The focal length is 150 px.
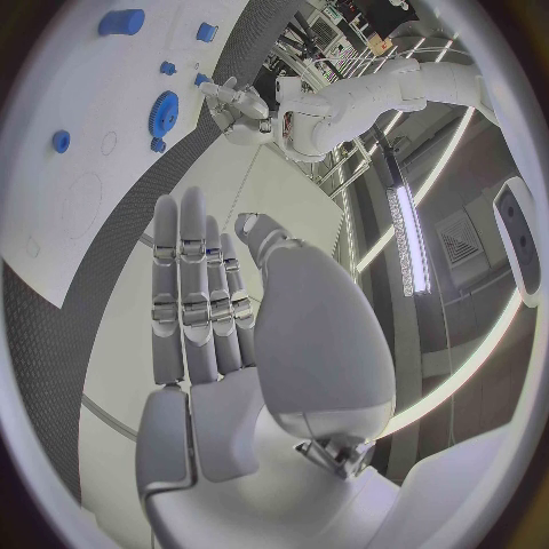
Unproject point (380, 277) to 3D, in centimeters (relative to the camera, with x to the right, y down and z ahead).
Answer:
(168.9, 3.7, 200.0)

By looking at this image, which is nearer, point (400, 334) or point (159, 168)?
point (159, 168)

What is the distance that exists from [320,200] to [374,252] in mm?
958

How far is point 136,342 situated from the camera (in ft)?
2.703

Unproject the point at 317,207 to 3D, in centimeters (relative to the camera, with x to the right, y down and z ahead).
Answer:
(44.6, -49.4, 134.2)

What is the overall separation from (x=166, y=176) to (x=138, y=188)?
4.16 inches

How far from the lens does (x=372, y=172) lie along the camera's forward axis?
224.3 centimetres

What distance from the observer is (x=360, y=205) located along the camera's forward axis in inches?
99.58

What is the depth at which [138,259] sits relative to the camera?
2.564 ft

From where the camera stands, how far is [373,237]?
2.247 metres

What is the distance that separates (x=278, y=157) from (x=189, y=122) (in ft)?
3.369

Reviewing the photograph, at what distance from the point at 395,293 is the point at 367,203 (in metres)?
1.423

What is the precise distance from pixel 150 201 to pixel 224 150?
3.003 ft

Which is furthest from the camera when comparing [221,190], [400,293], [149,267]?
[400,293]

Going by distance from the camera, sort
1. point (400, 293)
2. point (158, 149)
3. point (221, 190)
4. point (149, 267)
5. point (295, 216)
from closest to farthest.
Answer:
point (158, 149) < point (149, 267) < point (221, 190) < point (295, 216) < point (400, 293)

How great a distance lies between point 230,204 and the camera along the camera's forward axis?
3.504 ft

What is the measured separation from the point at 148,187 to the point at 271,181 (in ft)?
3.430

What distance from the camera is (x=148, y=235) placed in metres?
0.778

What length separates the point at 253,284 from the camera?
3.786 feet

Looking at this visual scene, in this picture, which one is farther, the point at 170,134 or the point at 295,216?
the point at 295,216

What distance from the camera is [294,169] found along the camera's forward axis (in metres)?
1.188

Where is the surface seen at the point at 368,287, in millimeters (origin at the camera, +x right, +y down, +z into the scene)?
(1591, 170, 2171)

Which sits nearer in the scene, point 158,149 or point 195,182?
point 158,149
